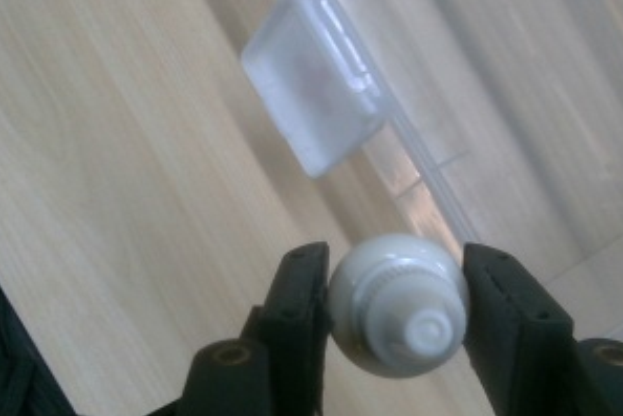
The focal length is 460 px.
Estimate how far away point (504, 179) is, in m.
0.281
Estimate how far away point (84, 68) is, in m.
0.258
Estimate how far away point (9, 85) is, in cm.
25.3
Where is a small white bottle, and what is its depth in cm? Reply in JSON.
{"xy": [397, 288], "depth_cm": 8.1}
